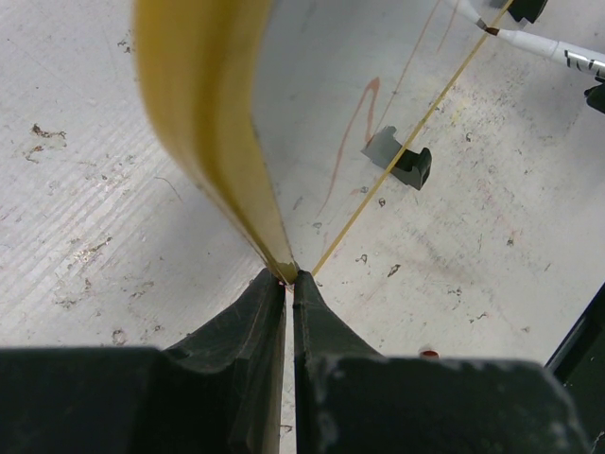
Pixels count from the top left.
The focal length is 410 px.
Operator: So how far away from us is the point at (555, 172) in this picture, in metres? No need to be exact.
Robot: 0.30 metres
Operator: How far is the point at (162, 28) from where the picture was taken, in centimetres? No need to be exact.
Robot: 21 centimetres
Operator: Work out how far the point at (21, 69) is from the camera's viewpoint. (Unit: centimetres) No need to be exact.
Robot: 19 centimetres
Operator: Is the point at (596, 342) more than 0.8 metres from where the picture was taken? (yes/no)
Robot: no
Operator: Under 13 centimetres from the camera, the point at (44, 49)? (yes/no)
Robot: no
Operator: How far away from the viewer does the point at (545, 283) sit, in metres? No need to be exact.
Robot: 0.31 metres
